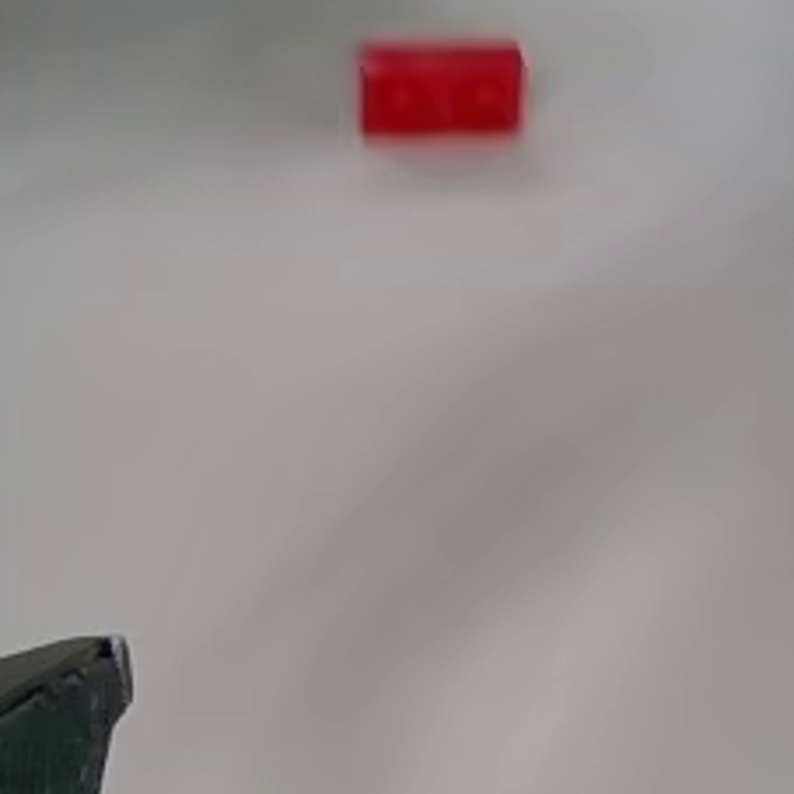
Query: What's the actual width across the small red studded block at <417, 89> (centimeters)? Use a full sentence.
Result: Side to side, the width of the small red studded block at <417, 89> is about 1.6 centimeters.
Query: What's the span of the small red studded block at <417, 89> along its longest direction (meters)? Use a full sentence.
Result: Taking its longest dimension, the small red studded block at <417, 89> measures about 0.031 meters.
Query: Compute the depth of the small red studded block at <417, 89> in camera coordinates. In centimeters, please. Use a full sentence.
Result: The small red studded block at <417, 89> is at a depth of 25.4 centimeters.
